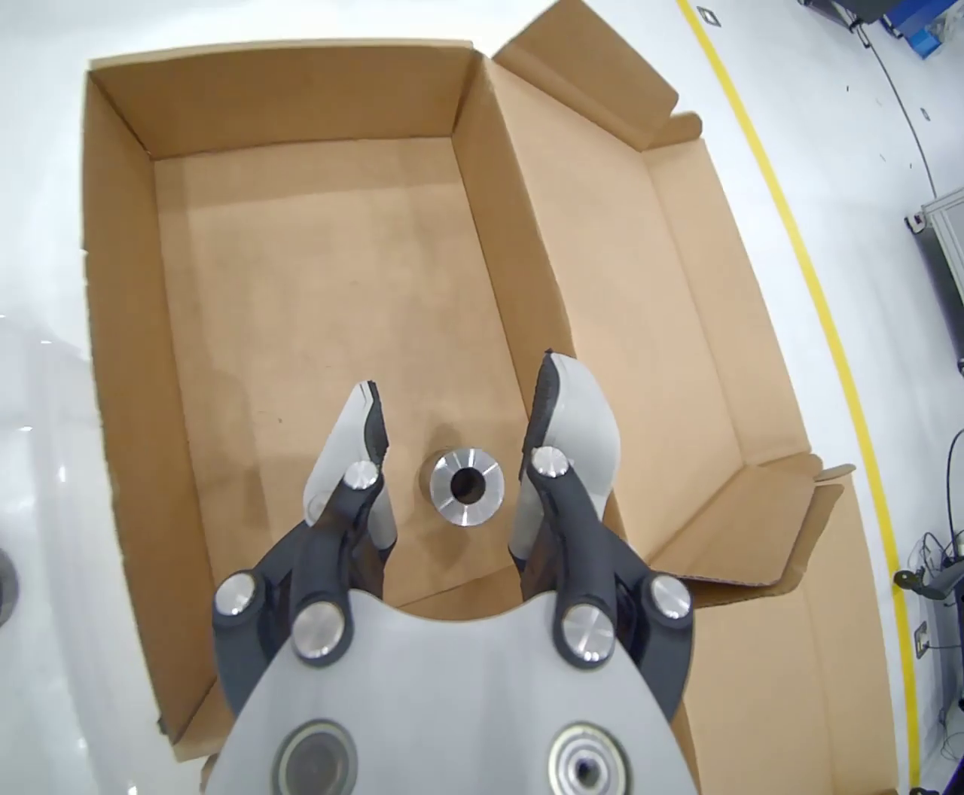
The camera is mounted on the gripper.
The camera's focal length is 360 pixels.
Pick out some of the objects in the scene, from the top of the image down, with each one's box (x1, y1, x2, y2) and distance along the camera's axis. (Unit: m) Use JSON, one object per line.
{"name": "brown cardboard box", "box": [84, 0, 837, 758], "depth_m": 0.226}
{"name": "silver metal cylinder", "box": [421, 447, 505, 527], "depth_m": 0.185}

